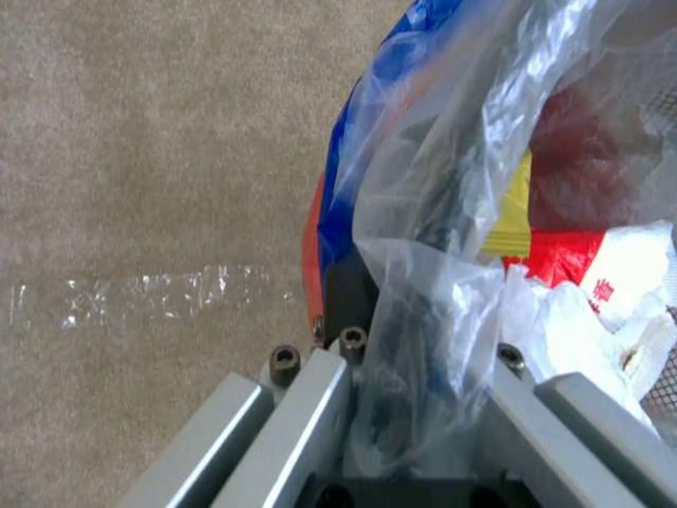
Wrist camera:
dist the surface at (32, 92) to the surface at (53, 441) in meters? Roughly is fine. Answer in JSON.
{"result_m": 0.30}
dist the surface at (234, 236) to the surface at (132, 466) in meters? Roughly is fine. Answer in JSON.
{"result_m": 0.23}
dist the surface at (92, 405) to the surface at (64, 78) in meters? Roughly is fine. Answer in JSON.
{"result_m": 0.30}
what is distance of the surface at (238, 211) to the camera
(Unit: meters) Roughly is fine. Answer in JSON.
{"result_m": 0.46}
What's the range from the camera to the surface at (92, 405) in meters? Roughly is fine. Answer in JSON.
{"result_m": 0.39}
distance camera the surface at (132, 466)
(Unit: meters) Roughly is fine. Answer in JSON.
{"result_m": 0.39}
